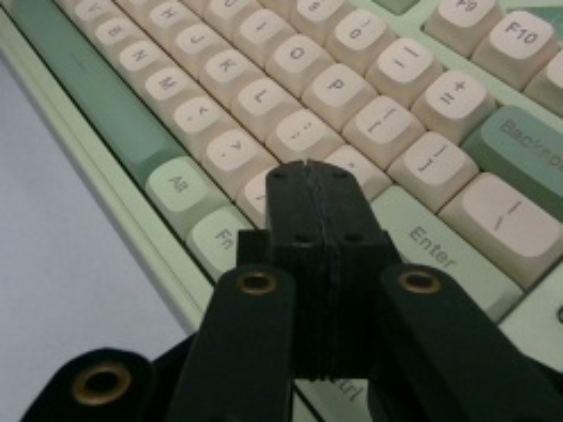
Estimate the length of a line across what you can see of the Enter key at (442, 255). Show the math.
Physical span ≈ 4.0 cm
Edges: (375, 198), (506, 310)
Span in the image = sqrt((506 - 375)^2 + (310 - 198)^2) = 172 px
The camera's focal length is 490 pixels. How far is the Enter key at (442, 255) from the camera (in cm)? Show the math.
Distance from the camera = focal length * physical span / span in the image = 490 * 4.0 / 172 = 11.4 cm
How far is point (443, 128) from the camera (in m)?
0.137
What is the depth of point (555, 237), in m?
0.115
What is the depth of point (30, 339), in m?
0.157
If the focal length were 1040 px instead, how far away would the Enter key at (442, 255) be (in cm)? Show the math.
Distance from the camera = focal length * physical span / span in the image = 1040 * 4.0 / 172 = 24.2 cm
